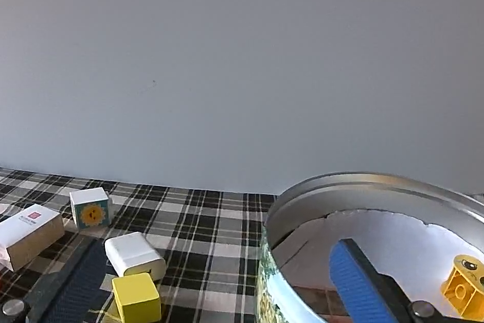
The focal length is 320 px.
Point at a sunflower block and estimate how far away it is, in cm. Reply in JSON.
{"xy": [91, 203], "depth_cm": 29.6}
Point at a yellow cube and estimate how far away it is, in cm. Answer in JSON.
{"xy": [137, 299], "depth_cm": 19.1}
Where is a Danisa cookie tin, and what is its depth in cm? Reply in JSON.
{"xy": [411, 228], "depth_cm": 29.8}
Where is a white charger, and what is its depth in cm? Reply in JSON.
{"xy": [131, 254], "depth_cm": 23.9}
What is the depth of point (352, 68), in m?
0.347
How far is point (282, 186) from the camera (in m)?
0.402
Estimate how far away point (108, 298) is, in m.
0.215
